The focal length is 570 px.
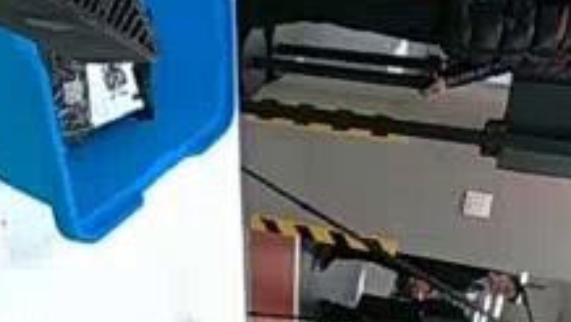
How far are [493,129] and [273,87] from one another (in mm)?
1434

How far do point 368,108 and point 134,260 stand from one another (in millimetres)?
2285

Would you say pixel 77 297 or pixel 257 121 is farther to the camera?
pixel 257 121

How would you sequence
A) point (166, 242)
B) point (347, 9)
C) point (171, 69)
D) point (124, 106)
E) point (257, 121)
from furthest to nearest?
1. point (257, 121)
2. point (347, 9)
3. point (166, 242)
4. point (171, 69)
5. point (124, 106)

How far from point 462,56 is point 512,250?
1.01m

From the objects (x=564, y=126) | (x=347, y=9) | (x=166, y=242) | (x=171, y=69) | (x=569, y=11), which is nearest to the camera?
(x=171, y=69)

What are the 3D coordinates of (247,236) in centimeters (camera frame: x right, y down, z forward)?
(-19.9, 41.9, 312.5)

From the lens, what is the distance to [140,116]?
48.8 centimetres

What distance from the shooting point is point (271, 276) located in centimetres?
361.1

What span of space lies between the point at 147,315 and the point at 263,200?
2.42 m

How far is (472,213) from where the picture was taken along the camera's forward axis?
2654 mm

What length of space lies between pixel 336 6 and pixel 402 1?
27.7cm

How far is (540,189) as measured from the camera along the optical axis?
249.2 cm

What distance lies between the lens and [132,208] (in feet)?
1.31

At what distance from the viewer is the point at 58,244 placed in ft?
1.48

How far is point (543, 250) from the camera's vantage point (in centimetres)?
259.5

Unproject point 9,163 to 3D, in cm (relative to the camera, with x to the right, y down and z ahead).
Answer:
(-15.9, 0.3, 35.1)

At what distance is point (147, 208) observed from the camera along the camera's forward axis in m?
0.57

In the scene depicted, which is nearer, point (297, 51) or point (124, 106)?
point (124, 106)

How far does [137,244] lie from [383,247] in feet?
8.05

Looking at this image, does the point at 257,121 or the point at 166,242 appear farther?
the point at 257,121

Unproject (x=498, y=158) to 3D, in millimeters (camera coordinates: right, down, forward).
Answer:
(704, -10, 1806)

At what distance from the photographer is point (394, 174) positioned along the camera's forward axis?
271.8cm
